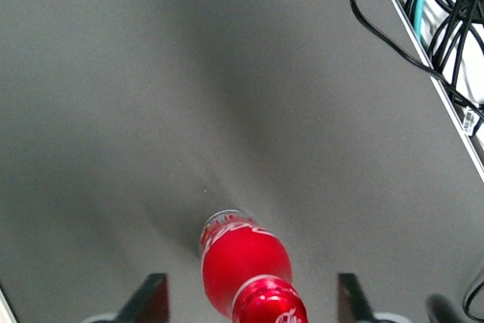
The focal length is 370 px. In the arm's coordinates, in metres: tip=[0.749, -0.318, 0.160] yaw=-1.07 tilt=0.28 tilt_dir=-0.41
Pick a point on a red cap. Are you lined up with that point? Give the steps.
Red cap: at (270, 319)
Where the gripper would land: (248, 286)
Offset right in the image ≈ 0.005 m
Offset up in the image ≈ -0.007 m
Image right, in the arm's axes = (cos(yaw), sin(yaw)) = (cos(-1.07), sin(-1.07)) = (0.480, -0.877)
Image up, in the arm's axes = (-sin(yaw), cos(yaw)) = (0.877, 0.480)
Move = offset right × image right + offset up × image up = 0.005 × (0.480, -0.877) + (-0.007) × (0.877, 0.480) = (-0.004, -0.008) m
Goal = tip + move = (0.749, -0.318) + (-0.004, -0.008) = (0.745, -0.326) m
Distance to move = √((-0.004)² + (-0.008)²) = 0.009 m
Lined up (within 0.02 m)? 0.009 < 0.02, so yes
